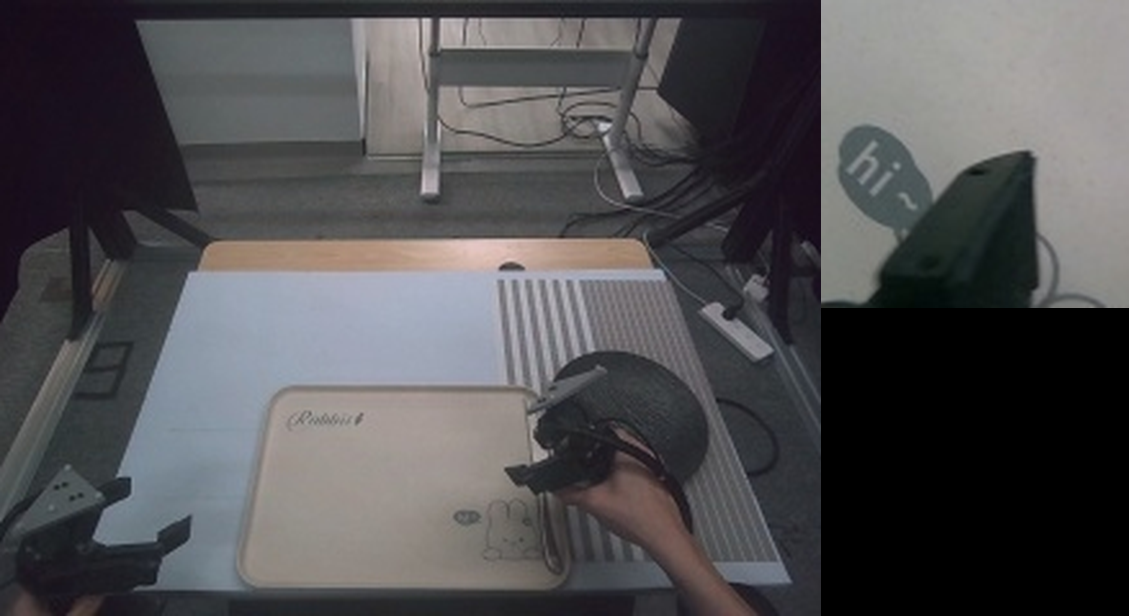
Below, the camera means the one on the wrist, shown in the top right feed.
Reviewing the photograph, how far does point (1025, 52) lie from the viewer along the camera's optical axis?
171mm

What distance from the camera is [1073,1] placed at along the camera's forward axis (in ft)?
0.56

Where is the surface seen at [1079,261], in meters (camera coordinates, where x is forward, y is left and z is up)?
(0.154, -0.024, -0.025)

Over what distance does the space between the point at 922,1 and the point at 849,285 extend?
0.07 meters

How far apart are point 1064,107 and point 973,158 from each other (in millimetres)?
26

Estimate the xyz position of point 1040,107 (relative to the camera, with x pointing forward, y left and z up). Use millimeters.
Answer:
(166, -16, 12)

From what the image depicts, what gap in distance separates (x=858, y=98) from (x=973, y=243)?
0.11 m

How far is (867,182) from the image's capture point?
7.02 inches

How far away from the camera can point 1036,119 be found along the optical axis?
166 mm

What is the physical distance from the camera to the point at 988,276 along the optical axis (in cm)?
8.1

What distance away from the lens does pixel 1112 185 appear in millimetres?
155

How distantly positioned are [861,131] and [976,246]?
0.358ft

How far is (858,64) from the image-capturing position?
187 mm

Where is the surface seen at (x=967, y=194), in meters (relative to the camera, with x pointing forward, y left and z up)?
(0.091, 0.001, -0.005)

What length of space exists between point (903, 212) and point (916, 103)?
0.092 ft

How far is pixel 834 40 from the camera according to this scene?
191 millimetres

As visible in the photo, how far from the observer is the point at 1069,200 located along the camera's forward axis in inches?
6.24

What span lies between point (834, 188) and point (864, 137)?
15 millimetres
